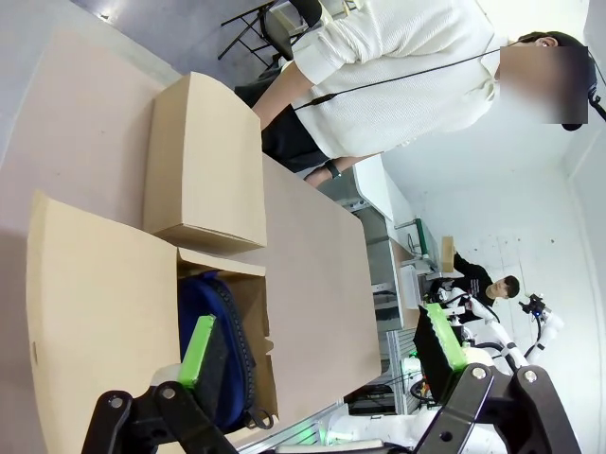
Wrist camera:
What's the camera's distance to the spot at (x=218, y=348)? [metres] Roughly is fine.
I'd estimate 0.12 metres.
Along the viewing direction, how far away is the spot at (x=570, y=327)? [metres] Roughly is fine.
It's 2.39 metres away.
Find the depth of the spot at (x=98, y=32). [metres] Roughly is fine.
The camera is 1.10 metres from the spot at (x=98, y=32).
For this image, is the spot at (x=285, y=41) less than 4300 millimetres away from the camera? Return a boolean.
true
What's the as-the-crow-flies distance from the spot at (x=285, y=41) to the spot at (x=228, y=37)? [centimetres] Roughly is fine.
Roughly 41 centimetres in a straight line.
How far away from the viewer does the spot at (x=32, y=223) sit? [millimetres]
Maybe 194 millimetres.
